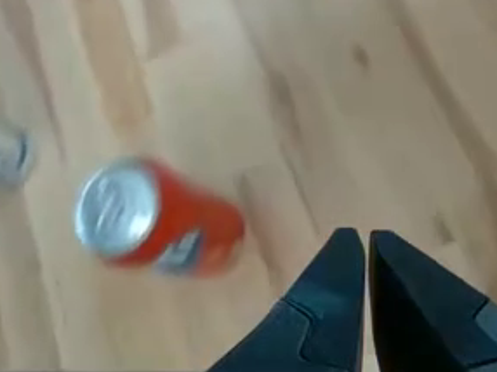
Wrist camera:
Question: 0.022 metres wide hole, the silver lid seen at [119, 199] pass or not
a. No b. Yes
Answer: a

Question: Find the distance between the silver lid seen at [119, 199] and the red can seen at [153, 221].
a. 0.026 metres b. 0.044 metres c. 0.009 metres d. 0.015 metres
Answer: a

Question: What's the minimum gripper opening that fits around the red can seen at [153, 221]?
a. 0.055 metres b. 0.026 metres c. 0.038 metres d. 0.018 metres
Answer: a

